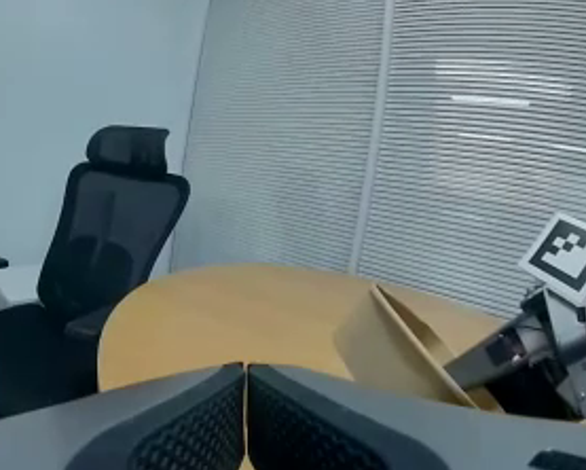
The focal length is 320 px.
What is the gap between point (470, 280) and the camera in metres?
1.126

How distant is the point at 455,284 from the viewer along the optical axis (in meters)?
1.152

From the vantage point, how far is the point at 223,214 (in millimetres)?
1732

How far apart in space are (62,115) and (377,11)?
165.8 cm

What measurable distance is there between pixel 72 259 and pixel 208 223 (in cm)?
85.9

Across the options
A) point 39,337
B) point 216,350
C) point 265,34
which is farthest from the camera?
point 265,34

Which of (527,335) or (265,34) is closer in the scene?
(527,335)

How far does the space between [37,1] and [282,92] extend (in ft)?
4.623

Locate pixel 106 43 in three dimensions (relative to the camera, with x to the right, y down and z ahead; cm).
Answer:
(-104.9, -111.0, 146.1)

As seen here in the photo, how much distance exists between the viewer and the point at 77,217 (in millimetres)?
1049

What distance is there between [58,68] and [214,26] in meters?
0.991

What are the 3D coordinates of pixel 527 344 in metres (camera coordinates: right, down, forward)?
(0.204, 0.095, 0.245)

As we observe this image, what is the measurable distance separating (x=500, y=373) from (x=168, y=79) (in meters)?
2.164

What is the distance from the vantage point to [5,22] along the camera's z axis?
3.249 feet

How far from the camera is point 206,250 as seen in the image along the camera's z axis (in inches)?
71.17

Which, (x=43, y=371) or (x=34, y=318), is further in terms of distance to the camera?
(x=34, y=318)

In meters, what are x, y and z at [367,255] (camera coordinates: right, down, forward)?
(0.307, 0.084, 1.327)

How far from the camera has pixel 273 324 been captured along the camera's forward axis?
2.053 feet

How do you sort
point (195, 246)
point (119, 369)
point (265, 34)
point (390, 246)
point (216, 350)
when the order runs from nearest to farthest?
point (119, 369) → point (216, 350) → point (390, 246) → point (265, 34) → point (195, 246)

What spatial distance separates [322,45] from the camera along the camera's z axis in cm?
138.9

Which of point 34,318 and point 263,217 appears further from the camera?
point 263,217

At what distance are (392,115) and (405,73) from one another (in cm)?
18.7

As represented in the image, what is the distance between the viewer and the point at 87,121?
58.24 inches
